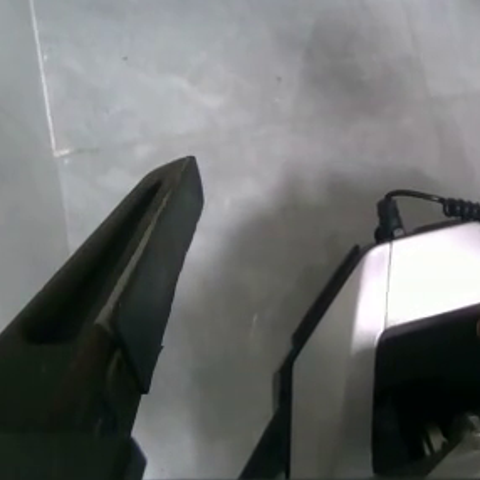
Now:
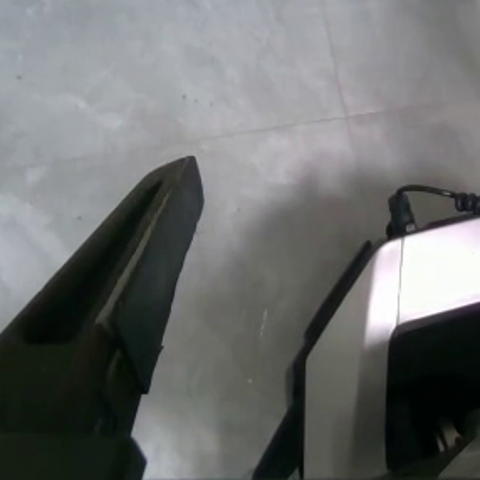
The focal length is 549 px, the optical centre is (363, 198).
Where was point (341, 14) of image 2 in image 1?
[420, 2]
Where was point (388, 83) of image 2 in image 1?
[465, 67]
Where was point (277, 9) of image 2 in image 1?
out of view
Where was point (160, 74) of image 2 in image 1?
[255, 57]
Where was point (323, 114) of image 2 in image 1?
[406, 97]
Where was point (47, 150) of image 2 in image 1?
[153, 127]
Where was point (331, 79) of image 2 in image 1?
[413, 64]
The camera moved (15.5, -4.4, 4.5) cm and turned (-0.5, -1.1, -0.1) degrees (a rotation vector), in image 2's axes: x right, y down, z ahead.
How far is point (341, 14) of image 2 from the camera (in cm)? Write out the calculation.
Same point in image 1: (420, 2)
Lens distortion: small
With the camera's turn undone = (420, 2) rotated by (0.5, 1.1, 0.1) degrees = (431, -4)
Disparity in x = 431 − 341 = 90 px
Pixels from centre = 431 − 363 = 68 px
Depth = (focal length × move right − pixels from centre × move ahead) ÷ disparity = (549 × 15.5 − 68 × 4.5) ÷ 90 = (8509.5 − 306) ÷ 90 = 8203.5 ÷ 90 = 91.2 cm
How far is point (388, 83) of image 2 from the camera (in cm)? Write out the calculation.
Same point in image 1: (465, 67)
Lens distortion: small
With the camera's turn undone = (465, 67) rotated by (0.5, 1.1, 0.1) degrees = (476, 62)
Disparity in x = 476 − 388 = 88 px
Pixels from centre = 476 − 363 = 113 px
Depth = (focal length × move right − pixels from centre × move ahead) ÷ disparity = (549 × 15.5 − 113 × 4.5) ÷ 88 = (8509.5 − 508.5) ÷ 88 = 8001 ÷ 88 = 90.9 cm
